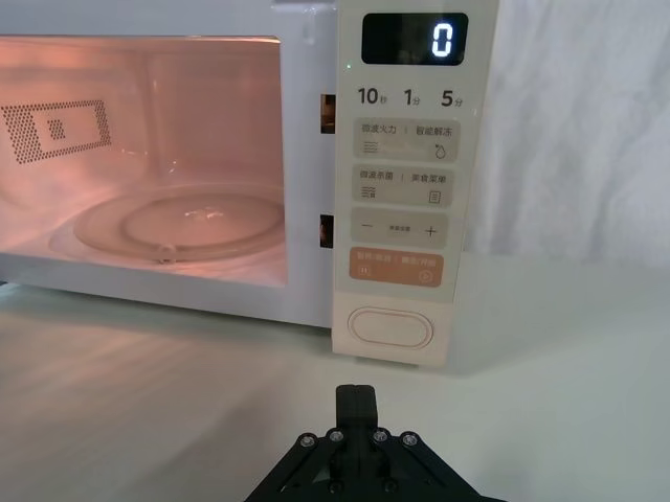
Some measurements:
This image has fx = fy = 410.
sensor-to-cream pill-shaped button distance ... 10.9 inches
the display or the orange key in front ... the display
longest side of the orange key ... 2.2 inches
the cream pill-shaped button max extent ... 2.2 inches
